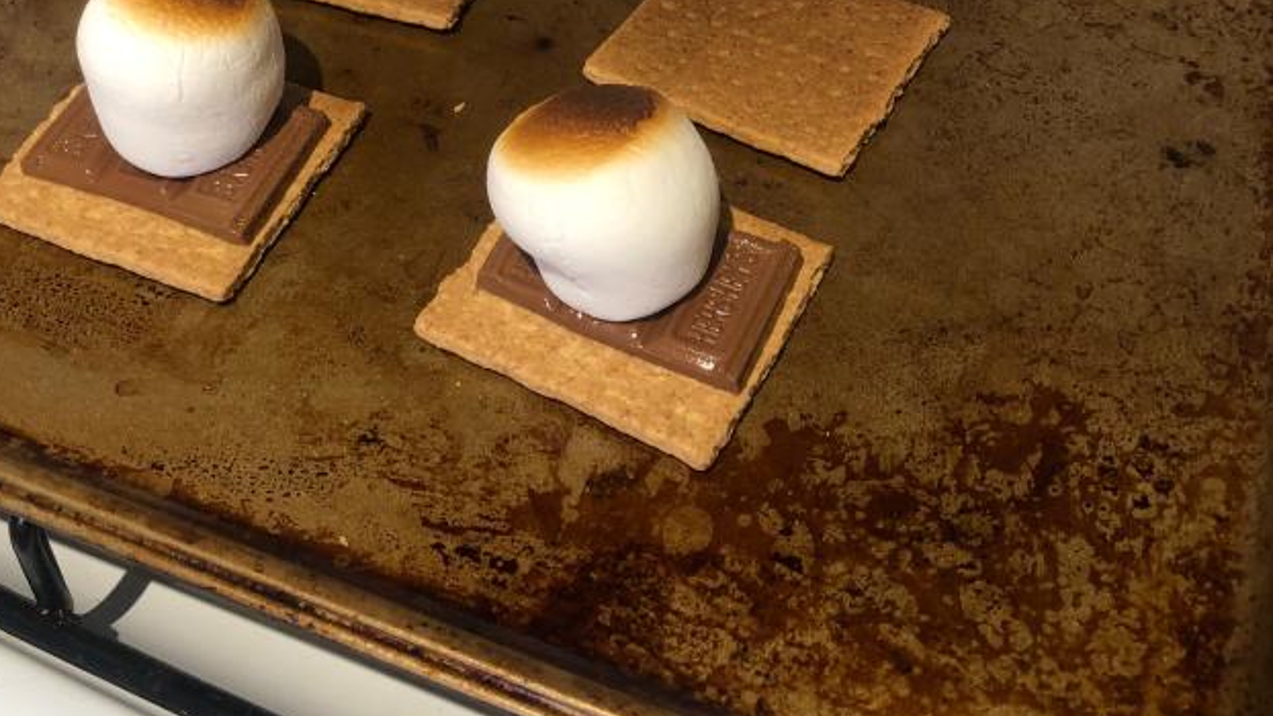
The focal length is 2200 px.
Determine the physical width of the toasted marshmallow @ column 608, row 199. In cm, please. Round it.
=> Close to 4 cm.
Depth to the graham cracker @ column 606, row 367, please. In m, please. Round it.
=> Depth: 0.47 m.
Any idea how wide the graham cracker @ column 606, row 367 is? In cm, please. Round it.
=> roughly 5 cm
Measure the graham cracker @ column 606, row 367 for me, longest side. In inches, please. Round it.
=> It measures roughly 3 in.
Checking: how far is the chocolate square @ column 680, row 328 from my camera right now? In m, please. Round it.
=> Maybe 0.47 m.
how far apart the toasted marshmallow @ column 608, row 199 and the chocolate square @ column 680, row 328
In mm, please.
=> About 38 mm, straight-line.
